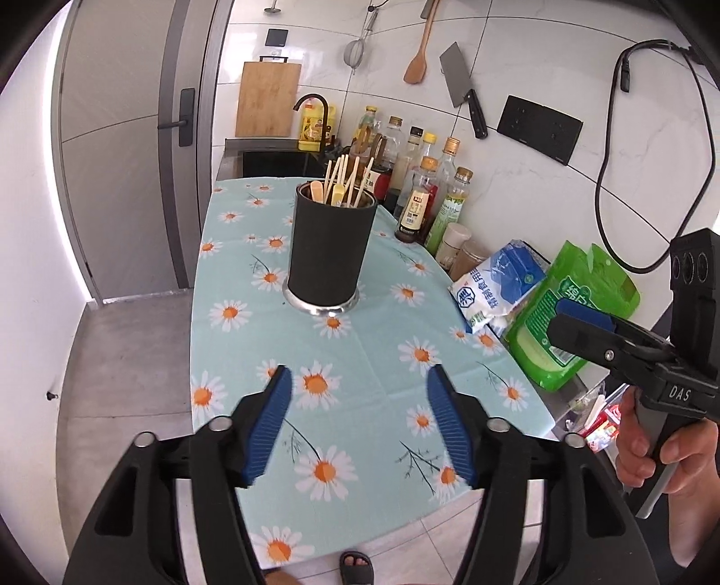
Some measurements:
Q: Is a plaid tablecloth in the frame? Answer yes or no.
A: No.
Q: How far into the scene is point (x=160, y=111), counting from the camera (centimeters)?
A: Point (x=160, y=111) lies at roughly 76.6 centimeters from the camera.
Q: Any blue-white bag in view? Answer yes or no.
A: Yes.
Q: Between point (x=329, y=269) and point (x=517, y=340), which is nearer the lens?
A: Out of point (x=517, y=340) and point (x=329, y=269), closest to the camera is point (x=329, y=269).
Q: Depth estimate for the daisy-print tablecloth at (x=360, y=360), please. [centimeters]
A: From the lens, the daisy-print tablecloth at (x=360, y=360) is about 35.9 centimeters away.
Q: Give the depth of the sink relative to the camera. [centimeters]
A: The depth of the sink is 108.6 centimeters.
